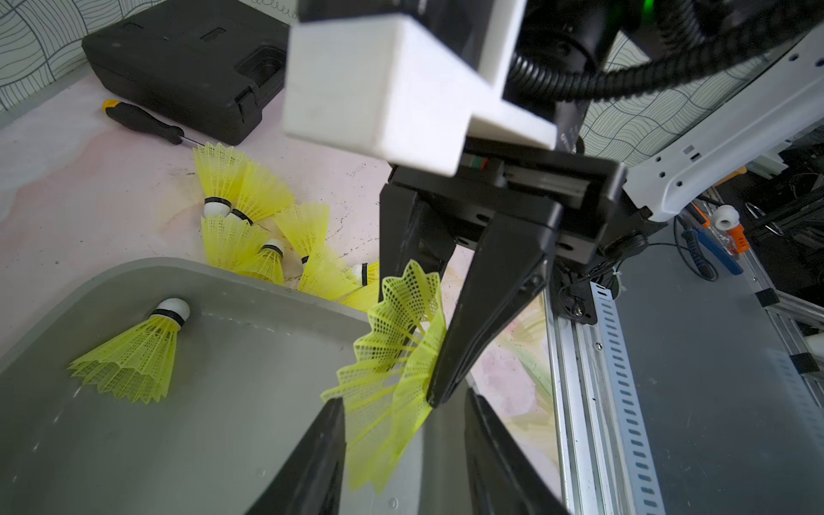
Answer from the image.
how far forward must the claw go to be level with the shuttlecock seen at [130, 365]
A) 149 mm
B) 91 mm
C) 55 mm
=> B
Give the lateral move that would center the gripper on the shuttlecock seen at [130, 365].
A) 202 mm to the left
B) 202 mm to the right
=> A
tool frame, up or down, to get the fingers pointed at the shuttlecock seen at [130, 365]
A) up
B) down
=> B
